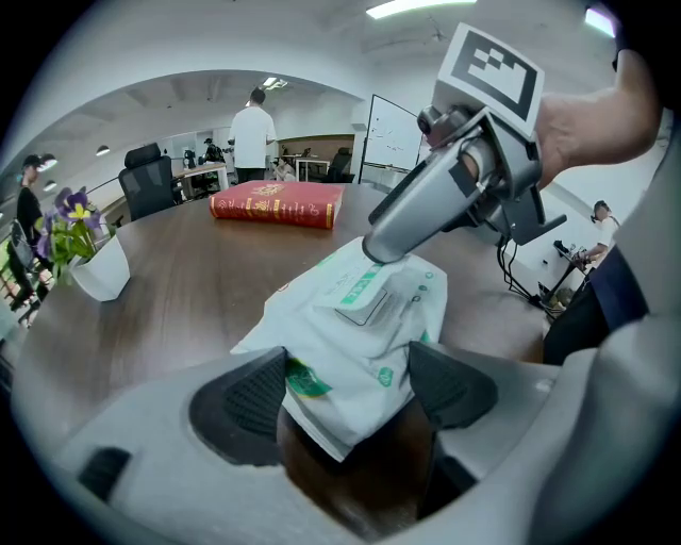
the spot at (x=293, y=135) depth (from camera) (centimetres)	394.1
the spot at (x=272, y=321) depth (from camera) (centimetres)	10.7
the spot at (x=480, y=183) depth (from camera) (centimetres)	7.6
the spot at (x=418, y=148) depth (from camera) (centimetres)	228.9
